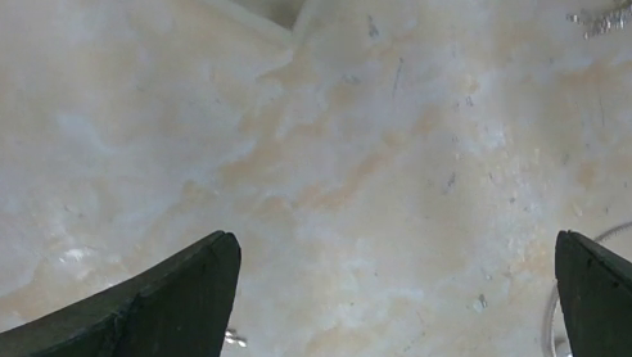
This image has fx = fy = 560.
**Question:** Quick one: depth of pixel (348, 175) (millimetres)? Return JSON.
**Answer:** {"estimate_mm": 260}

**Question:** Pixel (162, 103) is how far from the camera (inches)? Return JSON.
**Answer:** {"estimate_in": 10}

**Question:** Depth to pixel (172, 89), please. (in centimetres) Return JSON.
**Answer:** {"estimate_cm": 25}

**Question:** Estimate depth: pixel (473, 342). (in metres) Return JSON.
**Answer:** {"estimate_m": 0.28}

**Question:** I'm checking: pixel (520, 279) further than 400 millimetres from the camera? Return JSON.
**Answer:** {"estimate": false}

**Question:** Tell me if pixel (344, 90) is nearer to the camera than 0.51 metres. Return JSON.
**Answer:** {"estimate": true}

